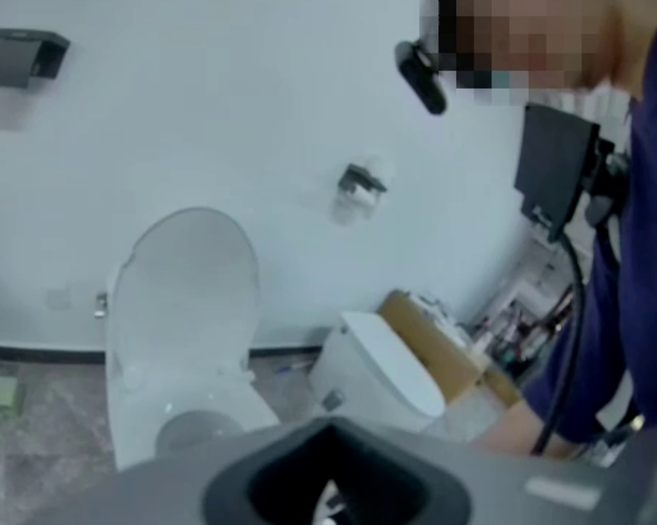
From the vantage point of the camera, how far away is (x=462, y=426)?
58.96 inches

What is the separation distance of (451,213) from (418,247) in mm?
335

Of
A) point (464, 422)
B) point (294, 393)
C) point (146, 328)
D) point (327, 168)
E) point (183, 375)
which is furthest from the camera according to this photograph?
point (464, 422)

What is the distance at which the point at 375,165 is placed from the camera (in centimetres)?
84.7

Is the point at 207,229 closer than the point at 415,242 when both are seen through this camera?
Yes

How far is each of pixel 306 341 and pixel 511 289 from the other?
187.44 inches

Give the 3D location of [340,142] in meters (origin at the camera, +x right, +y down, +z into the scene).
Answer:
(0.043, -0.439, 0.788)

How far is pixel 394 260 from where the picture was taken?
4.474 ft

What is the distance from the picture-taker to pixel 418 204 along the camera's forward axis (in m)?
1.196

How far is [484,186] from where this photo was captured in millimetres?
1497

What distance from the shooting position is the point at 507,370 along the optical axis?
303.0cm

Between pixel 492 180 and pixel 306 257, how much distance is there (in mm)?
1589

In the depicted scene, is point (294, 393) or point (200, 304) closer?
point (200, 304)

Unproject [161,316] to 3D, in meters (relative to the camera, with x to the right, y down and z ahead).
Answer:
(-0.370, 0.106, 0.413)

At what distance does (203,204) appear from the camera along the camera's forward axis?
0.649 metres

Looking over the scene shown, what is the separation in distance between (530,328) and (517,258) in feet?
4.721

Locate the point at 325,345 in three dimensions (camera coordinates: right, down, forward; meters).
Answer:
(-0.015, 0.443, 1.127)

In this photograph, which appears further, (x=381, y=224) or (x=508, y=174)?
(x=508, y=174)

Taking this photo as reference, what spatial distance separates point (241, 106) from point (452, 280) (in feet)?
7.401

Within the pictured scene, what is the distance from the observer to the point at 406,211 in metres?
1.180

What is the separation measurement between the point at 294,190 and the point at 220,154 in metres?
0.278

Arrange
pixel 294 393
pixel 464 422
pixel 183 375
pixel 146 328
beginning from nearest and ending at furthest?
1. pixel 146 328
2. pixel 183 375
3. pixel 294 393
4. pixel 464 422

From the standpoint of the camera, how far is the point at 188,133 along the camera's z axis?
53.2 centimetres
